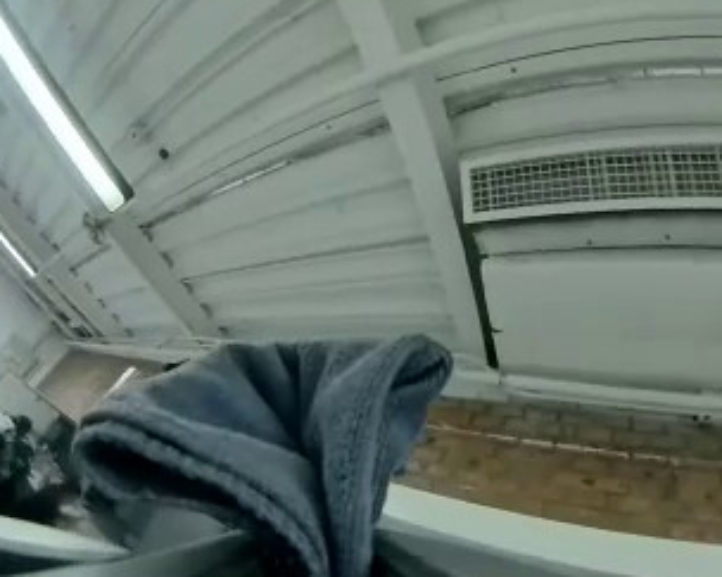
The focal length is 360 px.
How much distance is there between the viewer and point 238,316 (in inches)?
94.13

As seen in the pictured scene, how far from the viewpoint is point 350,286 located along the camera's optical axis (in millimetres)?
1755

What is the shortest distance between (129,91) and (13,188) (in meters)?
2.575

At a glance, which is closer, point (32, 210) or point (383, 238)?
point (383, 238)

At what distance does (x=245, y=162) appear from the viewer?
151.6cm

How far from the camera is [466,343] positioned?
1372 millimetres

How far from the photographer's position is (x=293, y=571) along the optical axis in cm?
6.7

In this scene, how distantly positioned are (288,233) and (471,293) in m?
0.909

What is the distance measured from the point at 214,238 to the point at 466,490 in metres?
1.752

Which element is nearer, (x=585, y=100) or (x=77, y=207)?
(x=585, y=100)

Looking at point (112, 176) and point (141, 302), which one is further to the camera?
point (141, 302)

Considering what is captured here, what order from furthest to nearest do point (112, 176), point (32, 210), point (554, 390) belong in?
point (32, 210), point (112, 176), point (554, 390)

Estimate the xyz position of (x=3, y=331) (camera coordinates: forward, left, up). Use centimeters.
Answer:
(359.1, 489.8, -36.5)

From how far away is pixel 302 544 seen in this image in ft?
0.224

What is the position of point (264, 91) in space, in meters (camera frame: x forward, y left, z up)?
(1.271, 0.340, 0.745)

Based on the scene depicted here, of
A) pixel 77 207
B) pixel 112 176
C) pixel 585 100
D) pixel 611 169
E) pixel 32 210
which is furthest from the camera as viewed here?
pixel 32 210

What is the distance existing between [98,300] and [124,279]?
1161 mm

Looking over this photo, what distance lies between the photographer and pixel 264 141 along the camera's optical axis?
55.39 inches

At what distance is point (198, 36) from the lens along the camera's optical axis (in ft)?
3.914

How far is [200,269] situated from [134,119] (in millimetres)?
981

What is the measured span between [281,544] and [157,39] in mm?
1797

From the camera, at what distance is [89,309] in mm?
3454

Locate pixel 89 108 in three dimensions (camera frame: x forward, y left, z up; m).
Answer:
(1.609, 1.435, 1.057)
